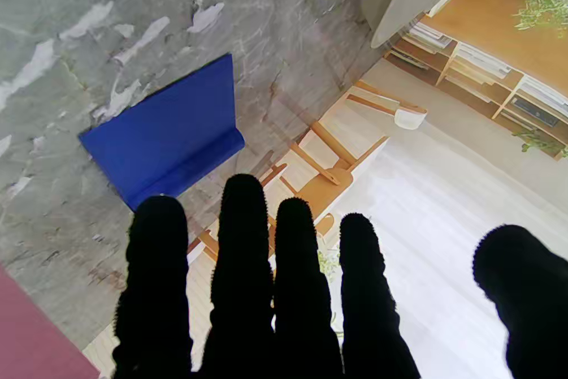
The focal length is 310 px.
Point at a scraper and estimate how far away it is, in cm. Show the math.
Position in the image: (170, 131)
Opposite edges: (107, 177), (234, 106)
Size in the image = sqrt((234 - 107)**2 + (177 - 106)**2) = 145 px
True size ~ 11.1 cm
Distance = focal length * true size / size in the image = 310 * 11.1 / 145 = 23.7 cm
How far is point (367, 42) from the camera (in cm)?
45.0
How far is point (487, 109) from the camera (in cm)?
51.7
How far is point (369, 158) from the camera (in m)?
0.523
